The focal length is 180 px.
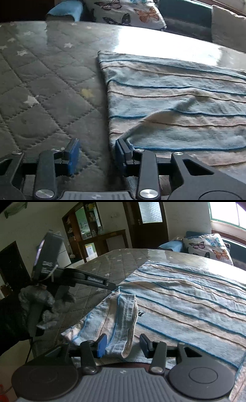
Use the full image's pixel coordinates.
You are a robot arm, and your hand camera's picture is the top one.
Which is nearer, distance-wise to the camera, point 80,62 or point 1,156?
point 1,156

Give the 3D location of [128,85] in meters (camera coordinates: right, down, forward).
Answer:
(0.009, -0.021, 0.267)

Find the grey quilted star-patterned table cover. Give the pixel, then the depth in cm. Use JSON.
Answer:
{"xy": [11, 80], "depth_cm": 24.2}

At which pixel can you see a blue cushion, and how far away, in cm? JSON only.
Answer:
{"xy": [65, 10], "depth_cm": 106.5}

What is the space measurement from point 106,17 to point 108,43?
3.453 feet

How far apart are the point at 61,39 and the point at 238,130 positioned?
1.315ft

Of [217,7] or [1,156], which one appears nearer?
[1,156]

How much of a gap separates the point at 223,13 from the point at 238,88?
1785 mm

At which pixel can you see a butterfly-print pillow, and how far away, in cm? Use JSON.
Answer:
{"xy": [124, 5], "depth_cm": 133.5}

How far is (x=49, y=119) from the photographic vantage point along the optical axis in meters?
0.20

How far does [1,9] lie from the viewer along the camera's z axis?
1.67 m

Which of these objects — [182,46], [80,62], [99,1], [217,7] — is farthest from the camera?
[217,7]

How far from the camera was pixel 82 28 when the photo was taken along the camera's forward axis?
0.45 m

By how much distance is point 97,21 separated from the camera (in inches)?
51.79

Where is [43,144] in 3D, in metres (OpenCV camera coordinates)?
(-0.083, 0.048, 0.171)

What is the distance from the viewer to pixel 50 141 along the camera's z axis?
0.18 m

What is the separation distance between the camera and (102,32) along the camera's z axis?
17.52 inches

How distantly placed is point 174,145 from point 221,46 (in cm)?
53.1

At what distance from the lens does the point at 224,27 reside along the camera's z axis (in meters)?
1.66

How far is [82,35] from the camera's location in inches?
15.97
